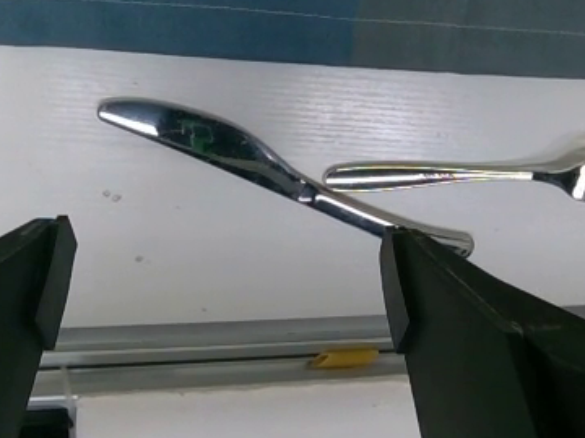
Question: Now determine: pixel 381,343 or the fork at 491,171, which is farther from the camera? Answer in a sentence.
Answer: Between pixel 381,343 and the fork at 491,171, the more distant from the lens is pixel 381,343.

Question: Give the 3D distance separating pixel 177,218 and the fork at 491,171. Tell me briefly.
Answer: Straight-line distance, pixel 177,218 to the fork at 491,171: 170 millimetres.

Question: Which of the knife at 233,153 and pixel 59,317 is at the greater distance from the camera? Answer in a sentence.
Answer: Between the knife at 233,153 and pixel 59,317, the one lying at greater depth is the knife at 233,153.

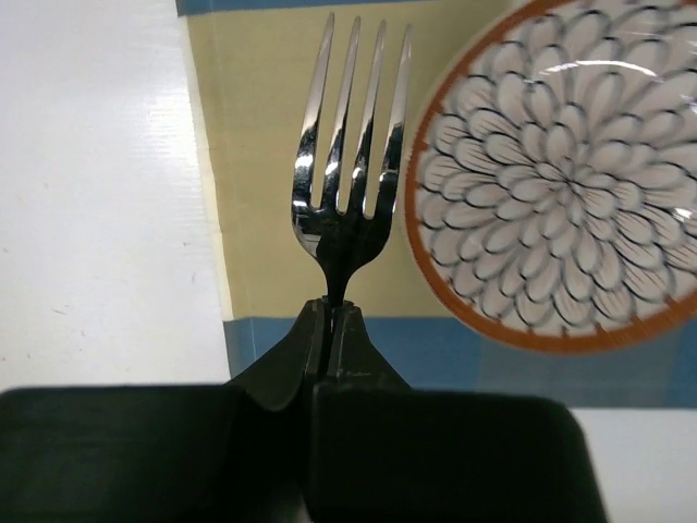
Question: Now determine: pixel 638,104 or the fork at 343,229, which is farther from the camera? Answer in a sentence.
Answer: Between pixel 638,104 and the fork at 343,229, the more distant from the lens is pixel 638,104.

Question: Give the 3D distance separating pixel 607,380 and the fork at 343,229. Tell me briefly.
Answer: Straight-line distance, pixel 607,380 to the fork at 343,229: 284 millimetres.

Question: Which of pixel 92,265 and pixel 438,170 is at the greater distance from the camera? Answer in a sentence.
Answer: Between pixel 92,265 and pixel 438,170, the one lying at greater depth is pixel 92,265.

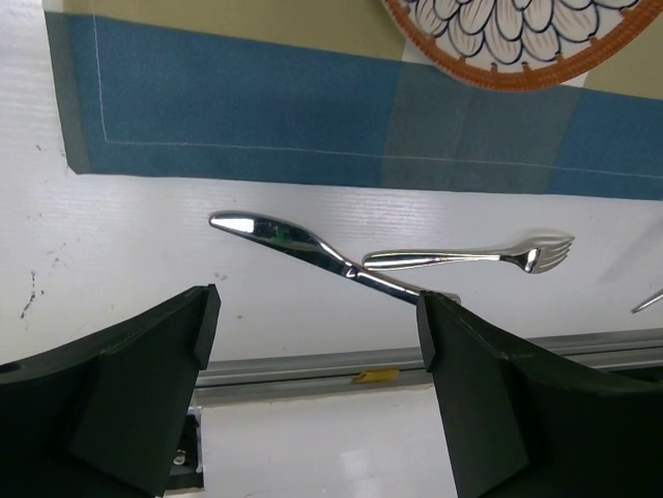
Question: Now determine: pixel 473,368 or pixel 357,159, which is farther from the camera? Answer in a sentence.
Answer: Between pixel 473,368 and pixel 357,159, the more distant from the lens is pixel 357,159.

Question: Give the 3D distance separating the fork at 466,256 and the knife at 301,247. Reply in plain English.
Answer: Straight-line distance, the fork at 466,256 to the knife at 301,247: 139 millimetres.

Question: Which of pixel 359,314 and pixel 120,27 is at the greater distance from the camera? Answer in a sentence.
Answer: Between pixel 359,314 and pixel 120,27, the one lying at greater depth is pixel 359,314.

